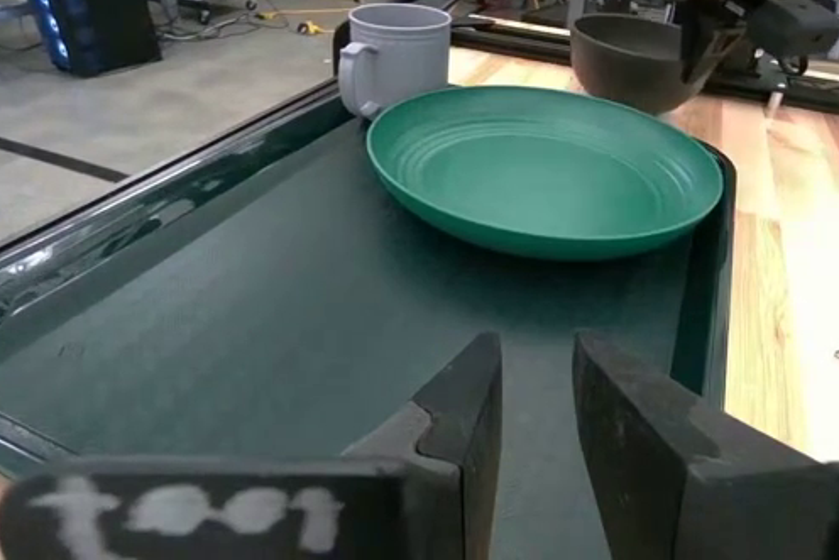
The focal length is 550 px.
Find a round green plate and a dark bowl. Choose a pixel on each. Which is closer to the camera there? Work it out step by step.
Round green plate: at (547, 173), depth ≈ 43.1 cm
Dark bowl: at (626, 70), depth ≈ 49.0 cm
Compare the depths: 43.1 < 49.0
Closer to the camera: round green plate
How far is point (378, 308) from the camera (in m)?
0.295
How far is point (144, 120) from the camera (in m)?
2.330
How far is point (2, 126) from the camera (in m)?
2.183
